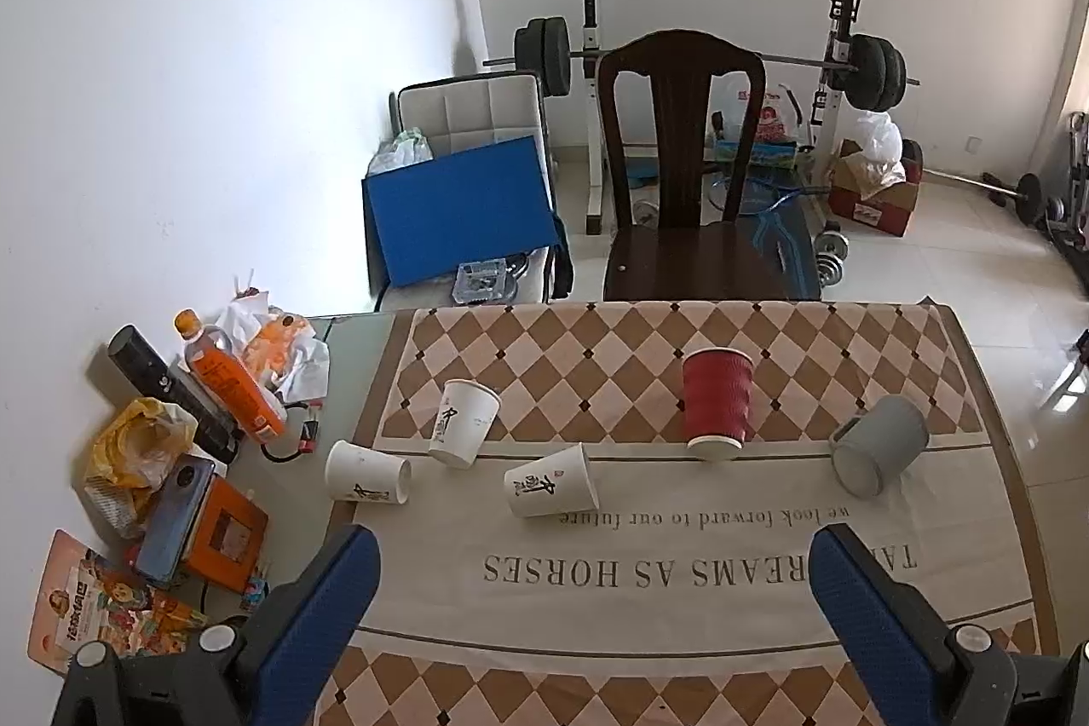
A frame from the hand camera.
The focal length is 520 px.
What gripper opening do I need for the white cup at (466, 413)? Give it in meters. Format: JSON
Answer:
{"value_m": 0.063}
Report the depth value at the orange bottle. Give it in meters. Format: JSON
Answer:
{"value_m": 0.512}
The white cup at (466, 413) — depth? Give it in meters. Format: JSON
Answer:
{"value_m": 0.591}
Please estimate the real-world length of the white cup at (466, 413), taking its longest visible dimension. Give it in meters. Format: JSON
Answer:
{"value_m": 0.100}
